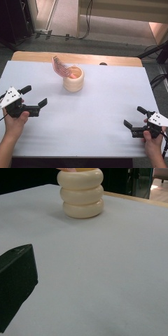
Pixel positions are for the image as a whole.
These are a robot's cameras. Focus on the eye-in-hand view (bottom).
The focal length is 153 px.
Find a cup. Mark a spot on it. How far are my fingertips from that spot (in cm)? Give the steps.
Where the fingertips would meet: pixel (112, 260), depth ≈ 11.2 cm
Cup: pixel (81, 192), depth ≈ 32.2 cm
Forward = object depth - fingertip depth = 32.2 - 11.2 = 21.0 cm
Right of the fingertips ≈ -4.9 cm
Down from the fingertips ≈ -13.3 cm
Distance = √(forward² + right² + down²) = √(21.0² + (-4.9)² + (-13.3)²) = 25.3 cm
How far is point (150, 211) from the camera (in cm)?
38.3
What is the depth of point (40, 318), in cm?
15.7
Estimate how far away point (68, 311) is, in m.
0.16
